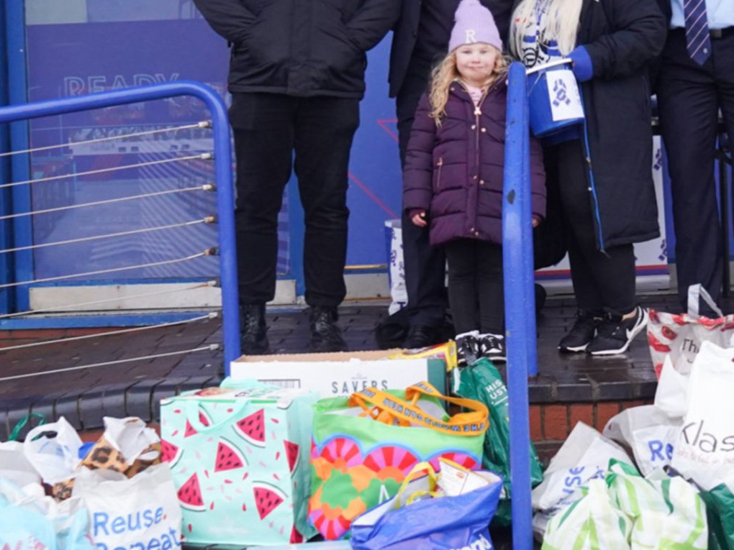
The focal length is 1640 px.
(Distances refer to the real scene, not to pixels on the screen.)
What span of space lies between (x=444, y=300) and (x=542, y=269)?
0.69m

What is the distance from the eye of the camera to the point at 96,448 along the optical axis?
4.79 meters

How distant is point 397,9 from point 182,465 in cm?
211

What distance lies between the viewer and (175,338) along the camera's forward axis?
680 centimetres

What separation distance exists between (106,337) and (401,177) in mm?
1438

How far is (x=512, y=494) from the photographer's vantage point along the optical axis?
441 centimetres

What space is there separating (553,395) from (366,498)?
0.84m

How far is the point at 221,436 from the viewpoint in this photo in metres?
4.62

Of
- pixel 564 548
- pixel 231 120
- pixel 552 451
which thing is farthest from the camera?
pixel 231 120

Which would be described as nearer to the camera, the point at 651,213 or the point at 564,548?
the point at 564,548

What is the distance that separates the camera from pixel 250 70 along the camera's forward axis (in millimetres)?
6010

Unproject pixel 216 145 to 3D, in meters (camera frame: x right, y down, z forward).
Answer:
(-0.46, -0.40, 5.14)

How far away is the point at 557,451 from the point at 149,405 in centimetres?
132

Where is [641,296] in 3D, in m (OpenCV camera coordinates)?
(1.19, 0.09, 7.05)

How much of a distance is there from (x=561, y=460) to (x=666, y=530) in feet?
1.99

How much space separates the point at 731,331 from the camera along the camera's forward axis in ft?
17.0

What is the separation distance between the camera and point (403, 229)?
6010 mm

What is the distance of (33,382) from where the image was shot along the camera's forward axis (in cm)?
614

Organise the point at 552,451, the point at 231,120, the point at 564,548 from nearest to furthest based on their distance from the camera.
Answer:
the point at 564,548
the point at 552,451
the point at 231,120

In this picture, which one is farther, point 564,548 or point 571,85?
point 571,85

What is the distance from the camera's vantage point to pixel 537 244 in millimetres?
6031

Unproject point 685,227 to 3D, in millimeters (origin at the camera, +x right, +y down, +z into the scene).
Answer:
(1163, -175, 5930)

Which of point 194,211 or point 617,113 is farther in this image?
point 194,211
